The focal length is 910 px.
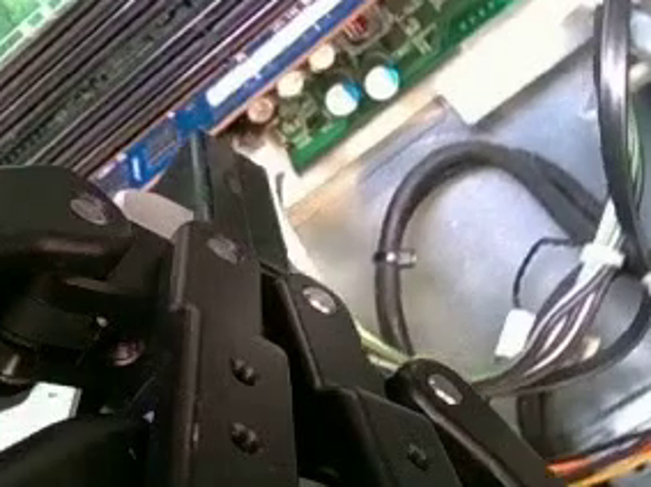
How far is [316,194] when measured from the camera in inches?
9.65

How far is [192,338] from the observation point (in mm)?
93

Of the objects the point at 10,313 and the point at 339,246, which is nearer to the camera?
the point at 10,313

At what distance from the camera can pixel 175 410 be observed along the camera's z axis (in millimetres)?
83

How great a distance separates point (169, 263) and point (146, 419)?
0.097ft

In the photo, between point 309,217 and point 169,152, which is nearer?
point 169,152

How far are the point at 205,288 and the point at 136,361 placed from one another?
0.042 feet

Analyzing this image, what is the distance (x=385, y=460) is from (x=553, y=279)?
17.7 centimetres

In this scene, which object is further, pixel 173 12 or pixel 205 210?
pixel 173 12

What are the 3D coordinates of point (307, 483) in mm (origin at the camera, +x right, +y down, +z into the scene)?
(-2, 25, 98)

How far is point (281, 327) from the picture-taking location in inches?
4.75

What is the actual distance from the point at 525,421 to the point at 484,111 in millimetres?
81

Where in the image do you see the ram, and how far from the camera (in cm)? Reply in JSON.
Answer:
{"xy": [304, 26], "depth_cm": 18.5}

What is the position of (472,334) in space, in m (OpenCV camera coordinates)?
(0.041, 0.026, 0.274)

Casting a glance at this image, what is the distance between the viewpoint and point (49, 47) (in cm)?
19.6

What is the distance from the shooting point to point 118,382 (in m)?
0.107

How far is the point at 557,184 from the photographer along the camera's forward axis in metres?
0.252

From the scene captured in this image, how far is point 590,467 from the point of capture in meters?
0.228
